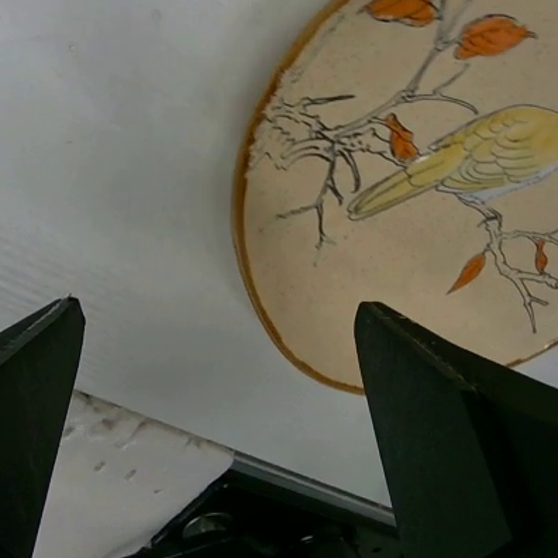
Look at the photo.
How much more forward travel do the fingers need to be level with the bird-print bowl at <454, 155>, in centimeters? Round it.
about 7 cm
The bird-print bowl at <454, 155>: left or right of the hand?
right
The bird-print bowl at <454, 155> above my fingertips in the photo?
yes
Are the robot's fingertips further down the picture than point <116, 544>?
no
